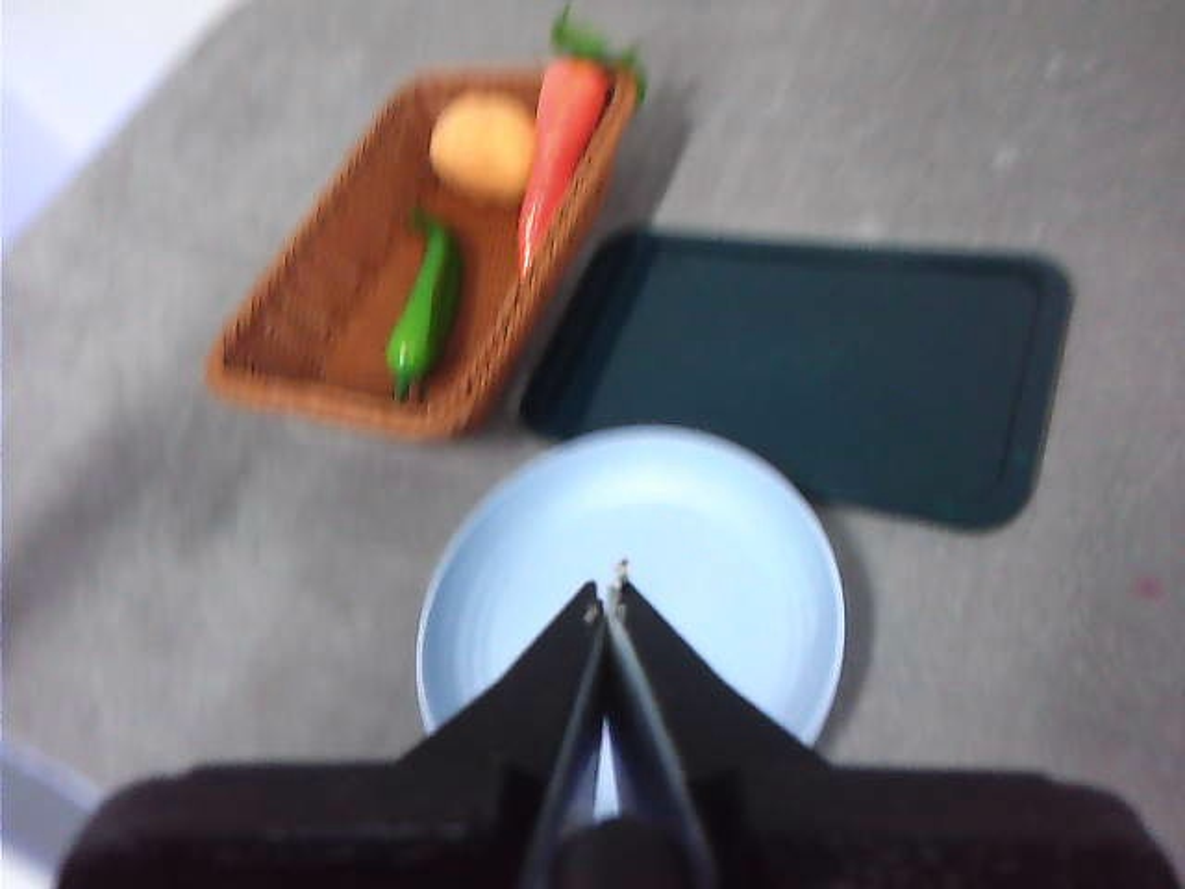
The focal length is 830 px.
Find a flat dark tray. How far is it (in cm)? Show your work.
Position in the image: (817, 371)
Edge pixels: (566, 306), (1052, 403)
Size in pixels = √((1052 - 566)² + (403 - 306)²) = 496 px
True size ≈ 27.1 cm
Depth = focal length · true size / size in pixels = 830 · 27.1 / 496 = 45.3 cm
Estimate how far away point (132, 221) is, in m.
0.735
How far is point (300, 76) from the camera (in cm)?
78.3
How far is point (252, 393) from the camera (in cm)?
48.2
